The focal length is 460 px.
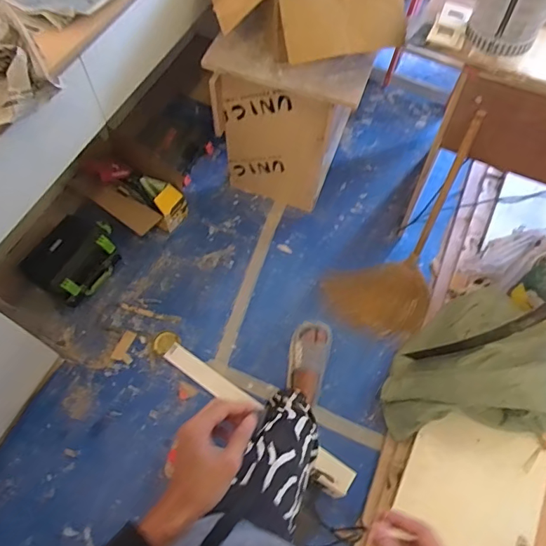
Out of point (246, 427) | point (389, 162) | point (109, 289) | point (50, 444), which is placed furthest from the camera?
point (389, 162)

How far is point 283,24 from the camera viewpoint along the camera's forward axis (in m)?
1.214

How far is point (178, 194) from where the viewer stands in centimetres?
175.3

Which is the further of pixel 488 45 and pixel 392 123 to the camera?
pixel 392 123

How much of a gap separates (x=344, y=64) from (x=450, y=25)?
0.304 meters

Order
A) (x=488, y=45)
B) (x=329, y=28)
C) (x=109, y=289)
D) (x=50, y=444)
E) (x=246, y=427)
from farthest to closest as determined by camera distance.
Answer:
1. (x=109, y=289)
2. (x=50, y=444)
3. (x=329, y=28)
4. (x=488, y=45)
5. (x=246, y=427)

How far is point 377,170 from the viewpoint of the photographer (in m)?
2.043

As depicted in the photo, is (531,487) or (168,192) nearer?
(531,487)

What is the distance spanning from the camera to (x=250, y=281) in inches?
69.23

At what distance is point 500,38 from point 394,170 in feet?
3.212

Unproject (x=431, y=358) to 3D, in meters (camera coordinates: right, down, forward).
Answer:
(0.491, 0.263, 1.406)

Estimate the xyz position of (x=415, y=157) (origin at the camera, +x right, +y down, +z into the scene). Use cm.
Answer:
(66.7, -53.9, 212.8)

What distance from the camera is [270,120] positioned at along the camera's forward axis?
1.588 m

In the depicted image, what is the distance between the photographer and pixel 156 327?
5.419 ft

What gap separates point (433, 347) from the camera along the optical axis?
1410 mm

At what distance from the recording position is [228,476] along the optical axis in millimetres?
474

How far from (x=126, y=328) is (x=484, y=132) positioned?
4.359ft

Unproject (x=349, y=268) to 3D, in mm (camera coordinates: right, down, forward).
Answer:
(305, -18, 1822)

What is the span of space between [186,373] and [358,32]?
118.2 centimetres

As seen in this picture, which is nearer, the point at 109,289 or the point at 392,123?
the point at 109,289

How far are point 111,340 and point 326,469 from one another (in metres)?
0.848

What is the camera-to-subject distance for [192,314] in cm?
168.8

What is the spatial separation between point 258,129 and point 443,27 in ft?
2.313
